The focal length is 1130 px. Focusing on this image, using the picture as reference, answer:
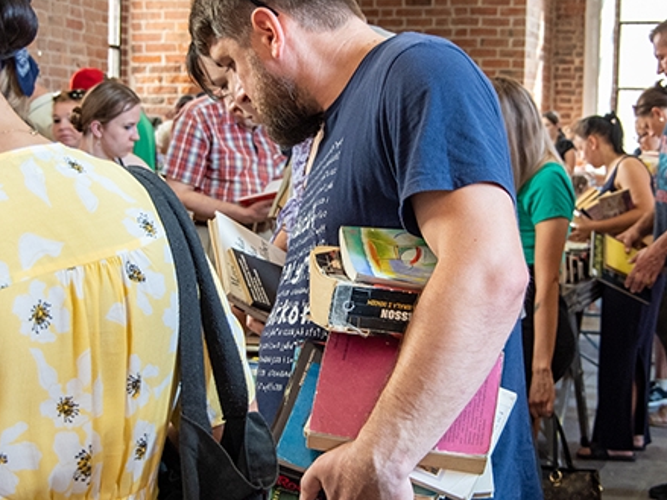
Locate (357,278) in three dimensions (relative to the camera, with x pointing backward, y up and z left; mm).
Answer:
(-1493, -38, -32)

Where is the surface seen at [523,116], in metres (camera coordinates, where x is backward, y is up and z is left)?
(-3.88, 0.46, -0.66)

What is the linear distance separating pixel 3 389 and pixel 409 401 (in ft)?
1.71

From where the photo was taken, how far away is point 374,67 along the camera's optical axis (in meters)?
1.64

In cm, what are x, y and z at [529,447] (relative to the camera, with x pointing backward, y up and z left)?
(-177, -31, -31)

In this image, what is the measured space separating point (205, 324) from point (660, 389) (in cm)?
574

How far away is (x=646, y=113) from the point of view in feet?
22.9

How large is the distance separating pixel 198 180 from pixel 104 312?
3730mm

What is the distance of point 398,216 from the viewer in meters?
1.62

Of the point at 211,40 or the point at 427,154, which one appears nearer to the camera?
the point at 427,154

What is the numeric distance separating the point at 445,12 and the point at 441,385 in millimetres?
9244

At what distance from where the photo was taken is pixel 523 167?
13.2 ft

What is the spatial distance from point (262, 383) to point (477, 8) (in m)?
8.98

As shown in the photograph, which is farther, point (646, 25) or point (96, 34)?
point (646, 25)

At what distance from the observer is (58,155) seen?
1.34 meters

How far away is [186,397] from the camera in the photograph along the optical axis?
54.8 inches

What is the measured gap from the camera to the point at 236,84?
6.40 ft

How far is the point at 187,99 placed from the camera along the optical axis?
681cm

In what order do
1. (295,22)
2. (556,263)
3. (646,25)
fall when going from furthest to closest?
(646,25) → (556,263) → (295,22)

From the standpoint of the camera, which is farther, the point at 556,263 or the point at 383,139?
the point at 556,263

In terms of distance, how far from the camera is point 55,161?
1326 mm

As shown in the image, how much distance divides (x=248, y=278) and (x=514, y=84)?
202 centimetres

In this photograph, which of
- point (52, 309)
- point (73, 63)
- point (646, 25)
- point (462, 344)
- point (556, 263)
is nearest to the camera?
point (52, 309)
